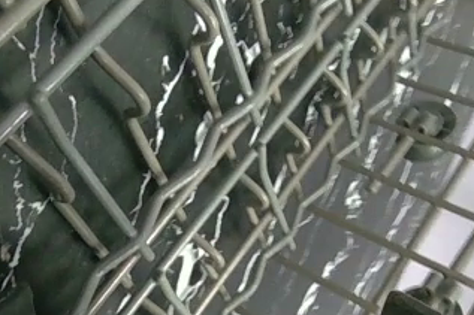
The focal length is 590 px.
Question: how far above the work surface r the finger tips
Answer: 1.7 in

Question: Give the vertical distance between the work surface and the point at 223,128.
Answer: 0.0 in

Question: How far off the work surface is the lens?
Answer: 4.3 in

